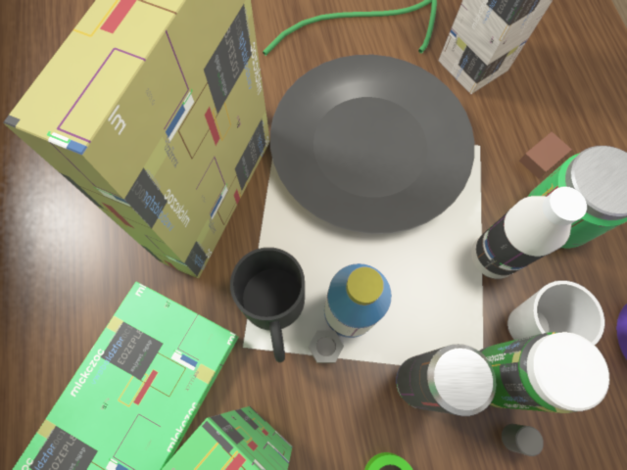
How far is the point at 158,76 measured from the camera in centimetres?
27.7

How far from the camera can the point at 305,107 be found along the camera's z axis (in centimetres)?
56.4

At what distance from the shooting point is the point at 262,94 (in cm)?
46.8

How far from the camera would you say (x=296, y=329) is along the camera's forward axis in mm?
485

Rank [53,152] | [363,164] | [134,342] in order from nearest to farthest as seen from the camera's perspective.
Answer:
[53,152] → [134,342] → [363,164]

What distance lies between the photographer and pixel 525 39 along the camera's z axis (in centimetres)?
54.6

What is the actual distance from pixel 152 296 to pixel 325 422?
0.22 m

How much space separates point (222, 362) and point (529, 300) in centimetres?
31.5

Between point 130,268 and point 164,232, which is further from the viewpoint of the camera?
point 130,268

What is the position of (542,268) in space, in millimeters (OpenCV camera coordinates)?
(262, 39, 514)

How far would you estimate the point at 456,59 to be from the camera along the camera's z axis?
0.58 m

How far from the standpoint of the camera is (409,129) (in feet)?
1.85

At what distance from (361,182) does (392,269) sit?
11.1 centimetres

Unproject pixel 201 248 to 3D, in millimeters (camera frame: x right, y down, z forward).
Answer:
(-118, 14, 471)

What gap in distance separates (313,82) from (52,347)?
0.43 meters

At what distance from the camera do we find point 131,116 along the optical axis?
0.27 m

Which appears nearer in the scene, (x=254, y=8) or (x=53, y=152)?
(x=53, y=152)
